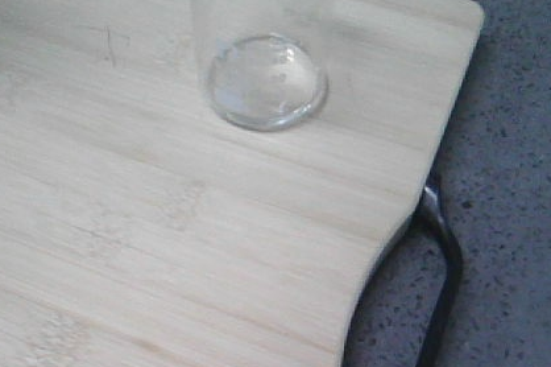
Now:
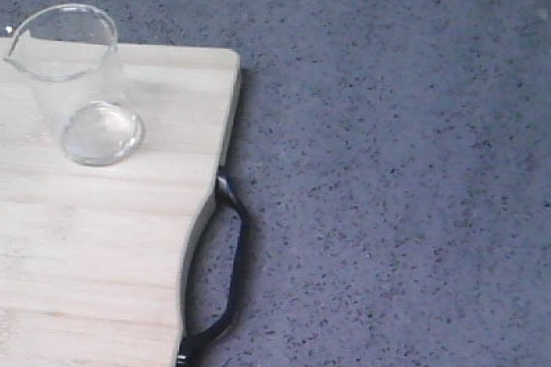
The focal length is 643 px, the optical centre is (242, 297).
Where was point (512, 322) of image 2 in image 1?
out of view
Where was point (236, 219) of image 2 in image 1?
[434, 257]
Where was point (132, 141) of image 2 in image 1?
[309, 105]
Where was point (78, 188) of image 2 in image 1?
[216, 156]
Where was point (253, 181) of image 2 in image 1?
[467, 203]
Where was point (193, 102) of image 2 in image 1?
[406, 65]
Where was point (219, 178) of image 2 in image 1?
[428, 191]
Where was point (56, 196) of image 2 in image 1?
[182, 160]
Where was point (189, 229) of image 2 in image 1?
[371, 261]
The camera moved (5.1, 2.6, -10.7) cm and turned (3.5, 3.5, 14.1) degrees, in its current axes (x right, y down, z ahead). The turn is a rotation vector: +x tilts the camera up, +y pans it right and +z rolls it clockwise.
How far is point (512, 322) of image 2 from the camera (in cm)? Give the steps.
Match in image 1: out of view, so can't triangulate
Estimated depth ≈ 29.5 cm
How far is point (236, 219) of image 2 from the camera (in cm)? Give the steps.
Match in image 1: (434, 257)
Lens distortion: small
Corrected for the turn = (434, 257) rotated by (-3.5, -3.5, -14.1) degrees = (381, 256)
Shift in x = 381 - 236 = 145 px
Pixels from centre = 381 - 242 = 139 px
Depth = (focal length · move right - pixels from centre · move ahead) / shift = (643 · 5.1 - 139 · (-10.7)) / 145 = (3279.3 - (-1487.3)) / 145 = 4766.6 / 145 = 32.9 cm
